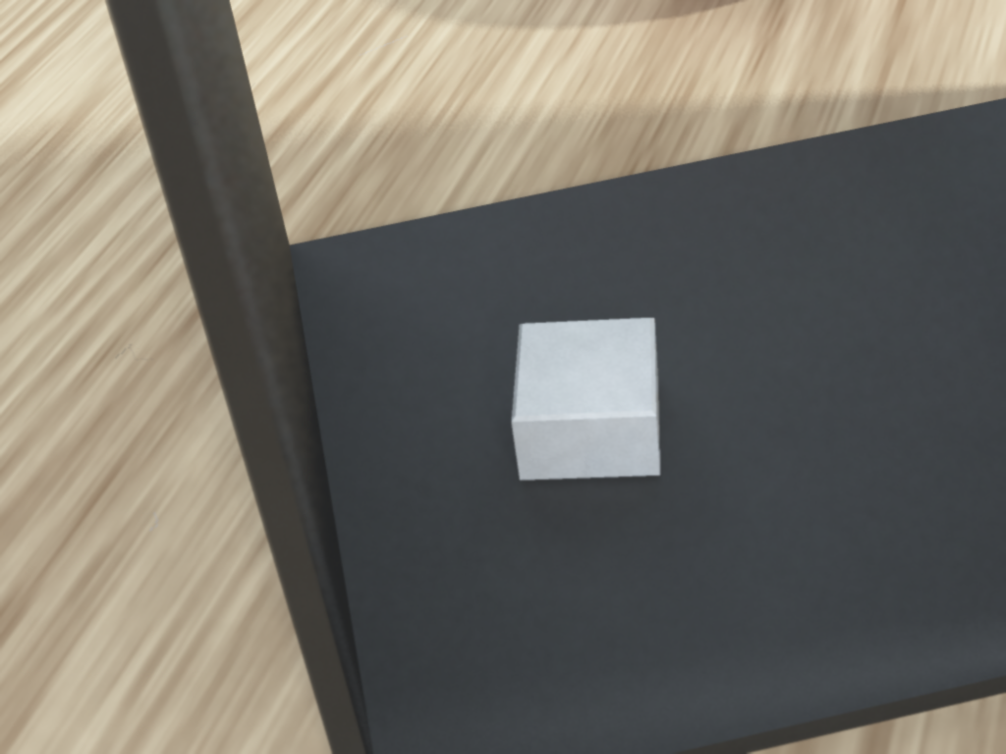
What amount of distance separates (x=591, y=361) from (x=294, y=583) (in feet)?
0.368

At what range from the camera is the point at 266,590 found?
0.320 m

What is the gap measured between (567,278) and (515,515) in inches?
3.00

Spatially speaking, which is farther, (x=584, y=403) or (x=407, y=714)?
(x=584, y=403)

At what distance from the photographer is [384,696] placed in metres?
0.291

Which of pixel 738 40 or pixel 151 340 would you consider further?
pixel 738 40

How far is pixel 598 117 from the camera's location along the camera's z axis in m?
0.436

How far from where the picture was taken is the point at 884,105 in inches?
16.73

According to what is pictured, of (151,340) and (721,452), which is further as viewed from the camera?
(151,340)

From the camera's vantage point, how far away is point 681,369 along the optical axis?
348mm

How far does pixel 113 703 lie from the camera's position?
0.993 ft

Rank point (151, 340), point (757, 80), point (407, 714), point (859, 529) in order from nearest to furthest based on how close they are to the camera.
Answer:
1. point (407, 714)
2. point (859, 529)
3. point (151, 340)
4. point (757, 80)

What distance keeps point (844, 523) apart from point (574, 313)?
0.086 m

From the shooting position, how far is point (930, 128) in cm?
40.6

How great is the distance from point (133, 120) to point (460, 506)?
19.5 cm

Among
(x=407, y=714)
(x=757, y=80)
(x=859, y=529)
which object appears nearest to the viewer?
(x=407, y=714)

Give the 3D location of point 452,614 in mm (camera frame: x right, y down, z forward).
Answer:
(-10, 45, 303)

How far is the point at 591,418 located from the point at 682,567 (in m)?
0.034

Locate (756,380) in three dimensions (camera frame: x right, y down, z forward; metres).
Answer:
(0.054, 0.001, 0.343)

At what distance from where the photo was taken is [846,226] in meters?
0.379

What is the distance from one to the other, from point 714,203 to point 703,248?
0.060 ft

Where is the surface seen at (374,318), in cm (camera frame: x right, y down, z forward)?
(-3.0, -1.4, 37.3)

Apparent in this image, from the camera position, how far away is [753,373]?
0.344 metres
